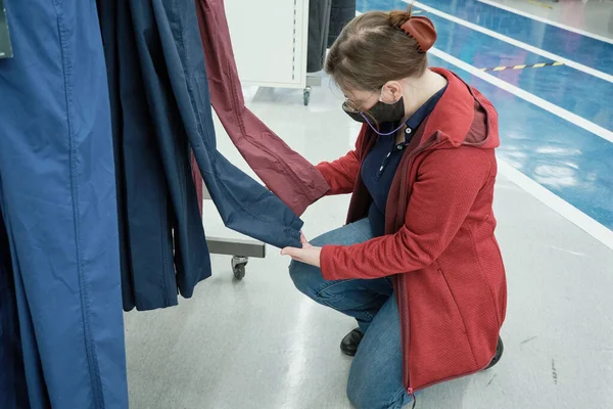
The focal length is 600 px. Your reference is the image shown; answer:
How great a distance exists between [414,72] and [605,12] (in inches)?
251

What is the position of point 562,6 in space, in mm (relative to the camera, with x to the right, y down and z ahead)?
(2908, -2246, 6832)

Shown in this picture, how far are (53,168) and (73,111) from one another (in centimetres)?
8

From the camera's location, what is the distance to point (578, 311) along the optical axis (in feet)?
6.62

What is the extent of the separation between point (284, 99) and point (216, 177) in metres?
2.60

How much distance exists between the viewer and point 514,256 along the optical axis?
229 cm

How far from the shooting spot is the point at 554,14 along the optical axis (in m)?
6.43

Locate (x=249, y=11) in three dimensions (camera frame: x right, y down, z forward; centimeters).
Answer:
(-32, -108, 337)

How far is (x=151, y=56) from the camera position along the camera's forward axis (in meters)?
1.07

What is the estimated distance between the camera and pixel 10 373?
44.0 inches

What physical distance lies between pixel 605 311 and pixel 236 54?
2381 millimetres

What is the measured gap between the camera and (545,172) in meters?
2.96

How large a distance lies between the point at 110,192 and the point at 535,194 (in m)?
2.25

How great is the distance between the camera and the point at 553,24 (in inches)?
237

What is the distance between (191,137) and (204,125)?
0.08 meters

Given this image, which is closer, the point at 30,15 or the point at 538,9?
the point at 30,15

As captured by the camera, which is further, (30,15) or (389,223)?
(389,223)

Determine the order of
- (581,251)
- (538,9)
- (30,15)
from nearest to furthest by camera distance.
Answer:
1. (30,15)
2. (581,251)
3. (538,9)

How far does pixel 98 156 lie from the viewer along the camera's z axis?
903 mm

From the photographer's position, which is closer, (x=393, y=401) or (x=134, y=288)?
(x=134, y=288)

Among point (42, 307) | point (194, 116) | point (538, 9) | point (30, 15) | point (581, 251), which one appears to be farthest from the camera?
point (538, 9)

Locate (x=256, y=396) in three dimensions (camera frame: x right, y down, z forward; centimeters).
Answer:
(-14, 53, 167)

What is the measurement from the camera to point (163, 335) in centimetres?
187
